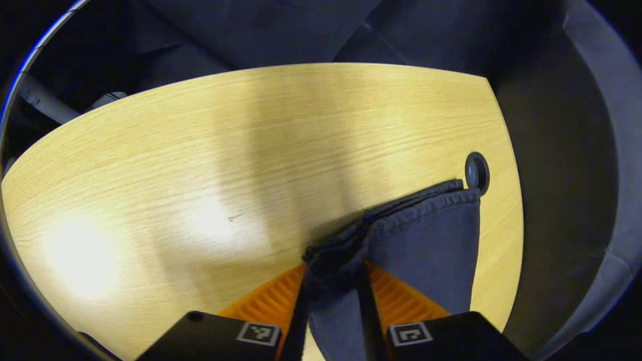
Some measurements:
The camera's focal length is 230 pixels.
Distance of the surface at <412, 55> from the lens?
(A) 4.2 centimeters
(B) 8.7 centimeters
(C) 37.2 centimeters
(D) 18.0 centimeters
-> (C) 37.2 centimeters
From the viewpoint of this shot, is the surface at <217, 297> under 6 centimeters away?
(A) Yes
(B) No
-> (B) No
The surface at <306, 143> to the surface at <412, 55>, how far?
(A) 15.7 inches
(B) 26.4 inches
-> (A) 15.7 inches
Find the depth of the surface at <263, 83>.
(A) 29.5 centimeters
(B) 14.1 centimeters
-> (B) 14.1 centimeters
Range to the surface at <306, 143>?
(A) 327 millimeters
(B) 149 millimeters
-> (B) 149 millimeters
